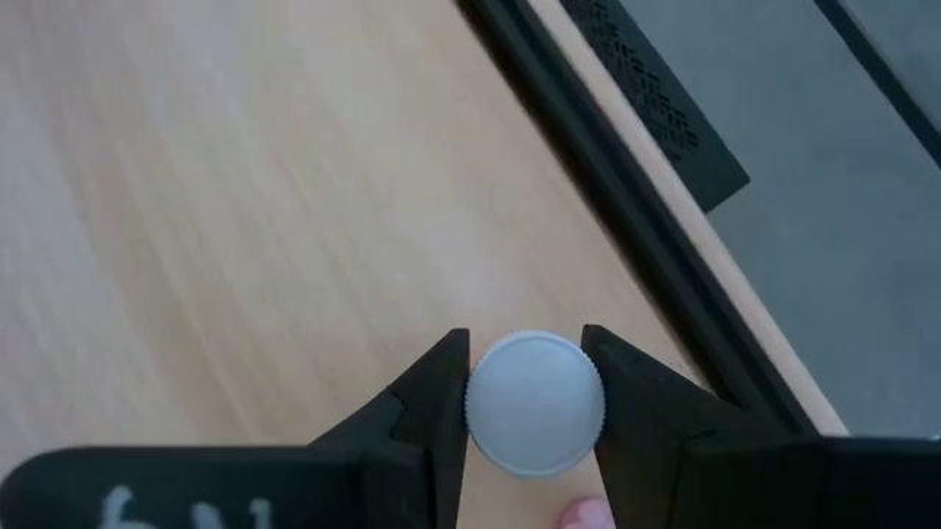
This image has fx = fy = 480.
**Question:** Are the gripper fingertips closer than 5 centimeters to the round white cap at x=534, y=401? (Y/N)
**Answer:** Y

